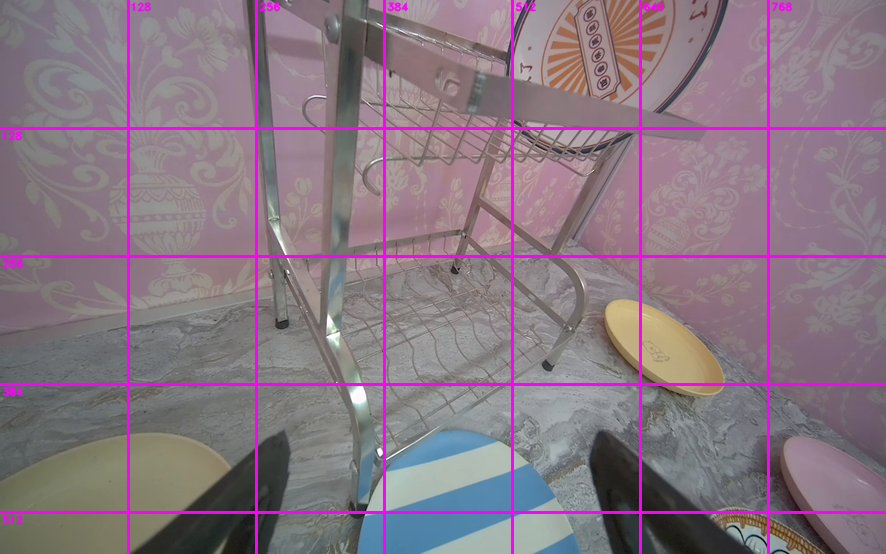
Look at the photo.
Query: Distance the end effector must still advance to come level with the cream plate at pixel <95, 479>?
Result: approximately 9.0 cm
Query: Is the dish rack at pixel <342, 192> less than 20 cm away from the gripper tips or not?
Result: yes
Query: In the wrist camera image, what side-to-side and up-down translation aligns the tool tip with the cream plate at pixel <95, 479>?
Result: 26.6 cm left / 15.6 cm down
